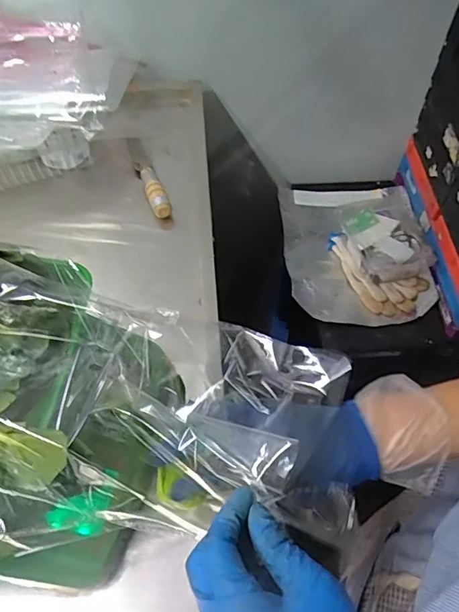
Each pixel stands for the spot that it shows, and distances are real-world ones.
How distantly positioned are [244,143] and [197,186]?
1.016 feet

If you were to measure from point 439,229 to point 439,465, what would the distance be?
24.36 inches

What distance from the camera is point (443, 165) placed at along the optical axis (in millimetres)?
816

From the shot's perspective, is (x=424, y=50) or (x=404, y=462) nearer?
(x=404, y=462)

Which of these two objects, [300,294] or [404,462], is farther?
[300,294]

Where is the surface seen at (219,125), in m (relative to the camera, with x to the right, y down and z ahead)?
(-0.018, -0.342, 0.895)

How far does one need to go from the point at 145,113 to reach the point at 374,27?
0.422 meters

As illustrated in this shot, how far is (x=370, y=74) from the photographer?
914 mm

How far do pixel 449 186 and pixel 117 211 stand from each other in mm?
559

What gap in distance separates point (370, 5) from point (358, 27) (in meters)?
0.065

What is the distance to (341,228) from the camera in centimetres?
91.1

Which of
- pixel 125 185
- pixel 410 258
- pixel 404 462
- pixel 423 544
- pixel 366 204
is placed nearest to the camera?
pixel 404 462

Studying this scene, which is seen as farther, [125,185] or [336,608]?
[125,185]

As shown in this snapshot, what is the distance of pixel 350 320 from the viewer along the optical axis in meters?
0.833

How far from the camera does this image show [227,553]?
24.0 cm

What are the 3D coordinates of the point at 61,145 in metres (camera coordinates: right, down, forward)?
(-0.232, -0.221, 0.652)

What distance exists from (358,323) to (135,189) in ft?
1.442

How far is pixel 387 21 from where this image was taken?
2.569 feet

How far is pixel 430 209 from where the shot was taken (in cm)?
87.4

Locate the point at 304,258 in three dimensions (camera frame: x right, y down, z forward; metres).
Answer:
(0.143, -0.090, 0.896)

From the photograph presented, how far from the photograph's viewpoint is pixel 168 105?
0.751 meters

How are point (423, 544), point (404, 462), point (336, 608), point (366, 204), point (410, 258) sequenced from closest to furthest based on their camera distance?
point (336, 608), point (404, 462), point (423, 544), point (410, 258), point (366, 204)

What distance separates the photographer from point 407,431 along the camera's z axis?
327 mm
